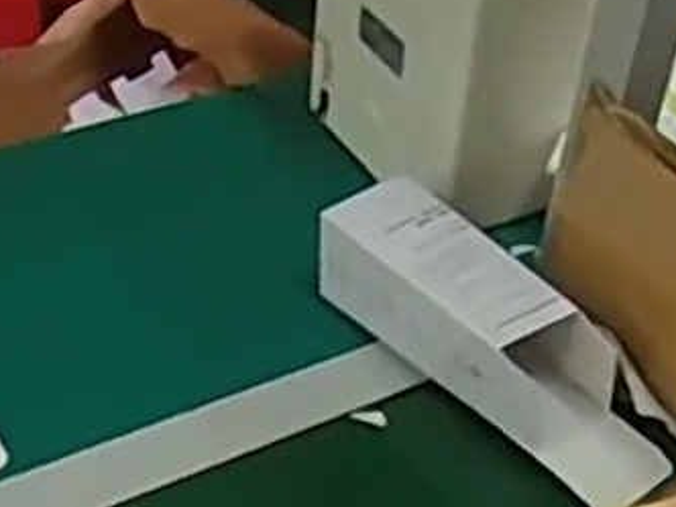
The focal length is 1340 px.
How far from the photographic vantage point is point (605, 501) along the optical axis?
77.4cm

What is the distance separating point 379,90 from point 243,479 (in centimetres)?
29.7

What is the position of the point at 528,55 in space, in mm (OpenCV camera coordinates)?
(125, -129, 866)

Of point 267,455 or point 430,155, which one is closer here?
point 267,455

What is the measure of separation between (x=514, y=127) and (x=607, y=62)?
0.478ft

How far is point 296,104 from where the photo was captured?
41.07 inches

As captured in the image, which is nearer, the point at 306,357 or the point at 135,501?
the point at 135,501

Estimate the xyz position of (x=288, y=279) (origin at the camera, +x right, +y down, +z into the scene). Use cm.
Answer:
(-3.5, 1.8, 94.3)

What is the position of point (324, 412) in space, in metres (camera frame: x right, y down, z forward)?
(-0.008, 0.096, 0.820)

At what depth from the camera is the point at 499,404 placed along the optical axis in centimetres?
78.8

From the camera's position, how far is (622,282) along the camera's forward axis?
801mm

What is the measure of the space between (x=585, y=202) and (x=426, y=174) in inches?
5.88

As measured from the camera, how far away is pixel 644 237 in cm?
76.5

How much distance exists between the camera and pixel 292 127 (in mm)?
1028

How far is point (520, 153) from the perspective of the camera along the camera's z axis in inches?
36.03

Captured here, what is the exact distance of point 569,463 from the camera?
0.78 meters

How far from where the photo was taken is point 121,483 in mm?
783

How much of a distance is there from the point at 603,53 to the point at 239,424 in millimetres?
307

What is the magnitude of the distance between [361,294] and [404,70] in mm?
164

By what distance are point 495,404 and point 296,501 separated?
0.13 meters

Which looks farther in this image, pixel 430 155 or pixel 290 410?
pixel 430 155
